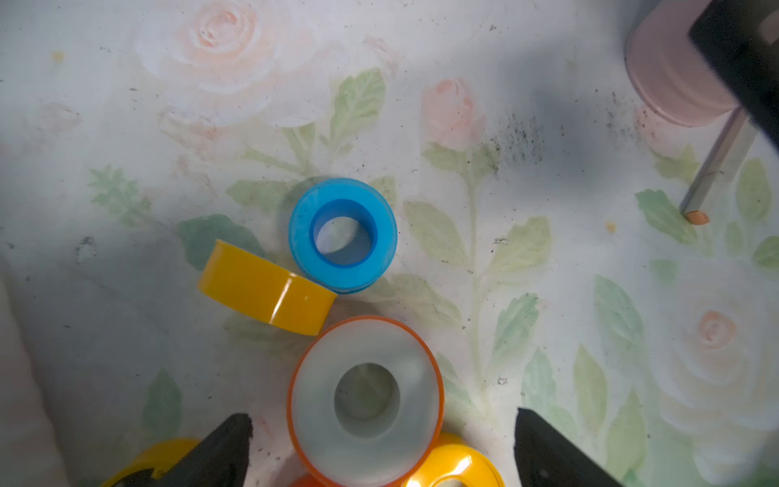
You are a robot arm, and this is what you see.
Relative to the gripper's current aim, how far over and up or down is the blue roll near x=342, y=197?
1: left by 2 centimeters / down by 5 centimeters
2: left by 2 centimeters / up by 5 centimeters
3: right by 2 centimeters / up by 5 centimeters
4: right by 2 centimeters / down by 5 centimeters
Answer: 2: left by 2 centimeters / up by 5 centimeters
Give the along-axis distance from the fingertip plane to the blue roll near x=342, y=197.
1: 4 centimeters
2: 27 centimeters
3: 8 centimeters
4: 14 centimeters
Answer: 3: 8 centimeters
